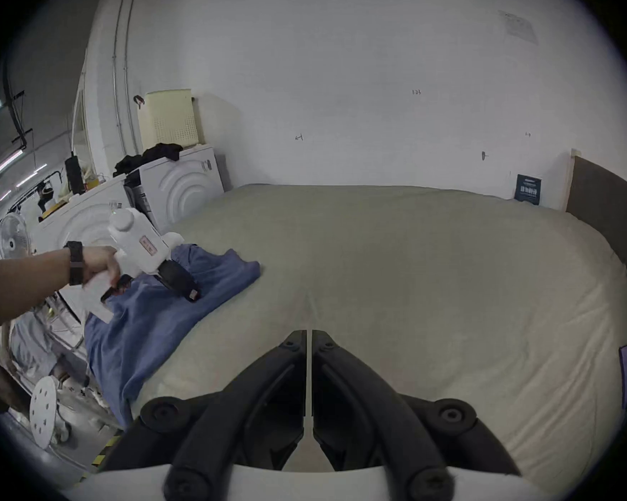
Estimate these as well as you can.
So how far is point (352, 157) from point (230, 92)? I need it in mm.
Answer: 926
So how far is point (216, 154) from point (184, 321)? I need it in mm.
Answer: 1398
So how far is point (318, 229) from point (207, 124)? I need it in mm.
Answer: 1338
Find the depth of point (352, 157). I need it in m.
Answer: 0.966
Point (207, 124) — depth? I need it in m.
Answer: 1.186
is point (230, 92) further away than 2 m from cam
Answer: no
